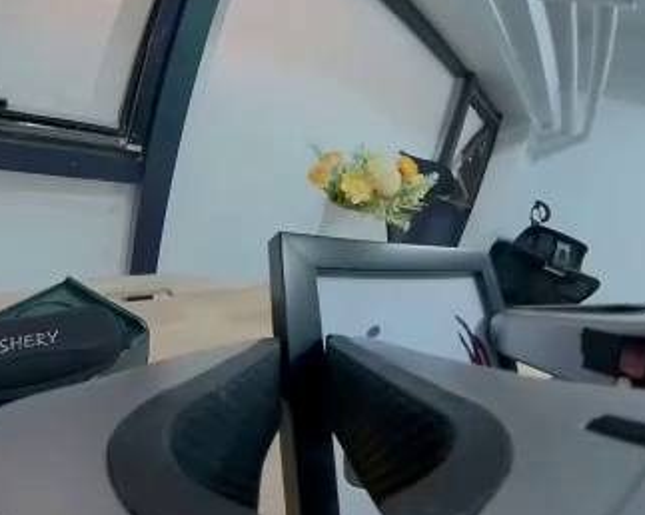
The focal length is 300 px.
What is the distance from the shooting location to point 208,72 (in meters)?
0.68

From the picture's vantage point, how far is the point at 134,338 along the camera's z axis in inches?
11.79

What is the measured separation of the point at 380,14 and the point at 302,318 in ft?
4.43

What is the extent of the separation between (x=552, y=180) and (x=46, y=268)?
4.01 metres

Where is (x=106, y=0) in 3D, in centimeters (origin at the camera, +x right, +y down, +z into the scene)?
(-54.2, -61.9, 47.0)

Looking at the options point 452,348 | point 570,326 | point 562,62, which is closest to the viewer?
point 570,326

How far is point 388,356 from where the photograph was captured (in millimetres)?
105

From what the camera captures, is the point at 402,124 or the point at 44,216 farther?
the point at 402,124

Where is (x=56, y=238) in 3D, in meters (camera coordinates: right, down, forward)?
(-0.684, -0.021, 0.622)

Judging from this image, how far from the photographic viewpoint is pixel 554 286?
114.8 centimetres

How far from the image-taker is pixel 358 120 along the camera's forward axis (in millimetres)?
1167

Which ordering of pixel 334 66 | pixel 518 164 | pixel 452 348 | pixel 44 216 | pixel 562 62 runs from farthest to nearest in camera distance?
pixel 518 164
pixel 562 62
pixel 334 66
pixel 44 216
pixel 452 348

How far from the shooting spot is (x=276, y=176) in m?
1.00

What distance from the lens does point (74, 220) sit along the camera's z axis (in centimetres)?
63.6

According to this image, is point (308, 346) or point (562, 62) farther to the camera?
point (562, 62)

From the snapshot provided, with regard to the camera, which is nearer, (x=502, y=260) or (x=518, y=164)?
(x=502, y=260)

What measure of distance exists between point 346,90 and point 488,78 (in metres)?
1.23

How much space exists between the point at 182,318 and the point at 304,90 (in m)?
0.83

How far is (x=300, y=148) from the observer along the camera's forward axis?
3.349ft

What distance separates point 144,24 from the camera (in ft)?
1.86

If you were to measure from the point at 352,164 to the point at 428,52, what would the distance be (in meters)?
1.35

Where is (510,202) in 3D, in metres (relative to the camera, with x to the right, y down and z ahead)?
(1.678, -0.435, 2.434)

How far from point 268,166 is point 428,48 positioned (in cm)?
113.9
